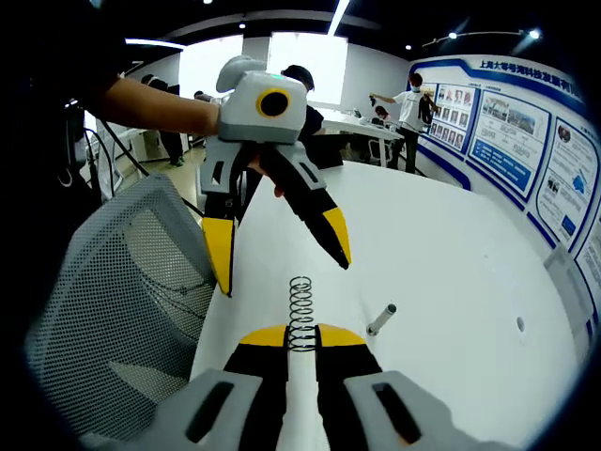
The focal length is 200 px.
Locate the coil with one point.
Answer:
(300, 310)

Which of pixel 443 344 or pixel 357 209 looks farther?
pixel 357 209

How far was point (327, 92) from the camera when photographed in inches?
142.45

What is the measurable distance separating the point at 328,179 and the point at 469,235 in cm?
44.6

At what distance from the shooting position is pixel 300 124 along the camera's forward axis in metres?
0.164

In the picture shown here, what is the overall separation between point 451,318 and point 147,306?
1.398ft

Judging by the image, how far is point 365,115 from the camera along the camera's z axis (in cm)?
386.7

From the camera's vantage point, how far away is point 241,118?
137 millimetres

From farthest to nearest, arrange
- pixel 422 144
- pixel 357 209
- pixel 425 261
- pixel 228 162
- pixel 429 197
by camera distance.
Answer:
1. pixel 422 144
2. pixel 429 197
3. pixel 357 209
4. pixel 425 261
5. pixel 228 162

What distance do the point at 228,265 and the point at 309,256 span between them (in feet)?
0.675

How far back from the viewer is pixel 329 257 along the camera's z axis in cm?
31.3

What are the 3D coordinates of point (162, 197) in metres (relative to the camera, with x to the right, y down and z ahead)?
(-0.176, -0.043, 0.199)

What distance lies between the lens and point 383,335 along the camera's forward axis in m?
0.212

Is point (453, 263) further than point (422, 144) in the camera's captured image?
No

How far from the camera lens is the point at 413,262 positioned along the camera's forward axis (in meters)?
0.319

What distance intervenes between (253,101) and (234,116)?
1.9 cm

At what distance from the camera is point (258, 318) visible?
0.725ft

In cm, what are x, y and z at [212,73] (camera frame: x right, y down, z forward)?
(-218.0, -378.9, 321.7)
